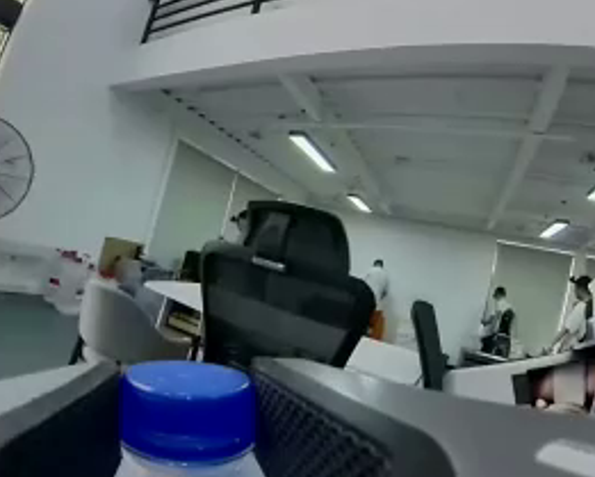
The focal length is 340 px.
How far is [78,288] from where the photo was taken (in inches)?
105.91

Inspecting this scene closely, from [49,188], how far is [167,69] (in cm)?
168.1

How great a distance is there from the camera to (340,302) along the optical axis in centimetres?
89.2

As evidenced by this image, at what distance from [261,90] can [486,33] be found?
227.8cm

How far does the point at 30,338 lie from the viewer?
1.876 m

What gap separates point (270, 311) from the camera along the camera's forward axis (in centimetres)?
98.5

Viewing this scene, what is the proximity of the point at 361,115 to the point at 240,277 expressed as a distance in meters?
3.086

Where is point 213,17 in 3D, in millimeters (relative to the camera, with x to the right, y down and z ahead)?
(-734, -2220, 2967)

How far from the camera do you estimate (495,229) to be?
240.95 inches

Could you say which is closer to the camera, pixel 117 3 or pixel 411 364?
pixel 411 364

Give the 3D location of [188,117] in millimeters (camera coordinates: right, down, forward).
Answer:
(-1461, -1685, 4412)

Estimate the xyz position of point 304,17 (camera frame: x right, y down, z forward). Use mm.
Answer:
(130, -1599, 2276)

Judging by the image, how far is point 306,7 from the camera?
2.272 m

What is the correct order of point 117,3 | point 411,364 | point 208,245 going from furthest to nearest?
point 117,3 > point 411,364 > point 208,245

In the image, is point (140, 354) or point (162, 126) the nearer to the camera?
point (140, 354)

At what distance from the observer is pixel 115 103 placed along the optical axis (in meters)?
3.276

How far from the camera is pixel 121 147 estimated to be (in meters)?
3.493

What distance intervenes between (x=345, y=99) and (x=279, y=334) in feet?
9.551

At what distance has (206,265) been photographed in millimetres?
1050

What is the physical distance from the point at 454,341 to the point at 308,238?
20.019 feet

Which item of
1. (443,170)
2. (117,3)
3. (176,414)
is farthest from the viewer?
(443,170)

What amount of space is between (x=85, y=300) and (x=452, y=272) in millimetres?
6273

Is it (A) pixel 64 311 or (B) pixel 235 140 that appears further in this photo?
(B) pixel 235 140
